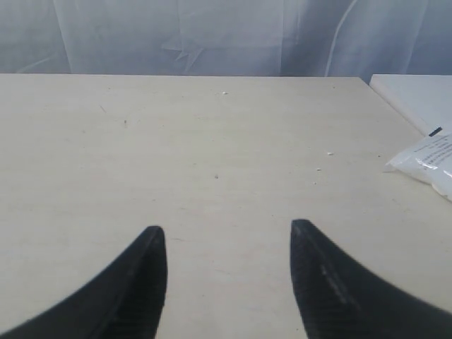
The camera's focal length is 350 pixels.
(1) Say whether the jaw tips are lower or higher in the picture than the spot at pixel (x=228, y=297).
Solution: Higher
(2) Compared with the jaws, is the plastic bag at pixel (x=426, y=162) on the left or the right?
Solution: Right
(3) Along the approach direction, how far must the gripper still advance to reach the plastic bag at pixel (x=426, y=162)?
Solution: 25.2 centimeters
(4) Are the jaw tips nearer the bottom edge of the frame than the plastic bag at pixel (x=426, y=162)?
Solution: Yes
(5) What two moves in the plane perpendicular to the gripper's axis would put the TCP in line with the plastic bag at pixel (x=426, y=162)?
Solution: 22.0 centimeters right, then 6.8 centimeters down
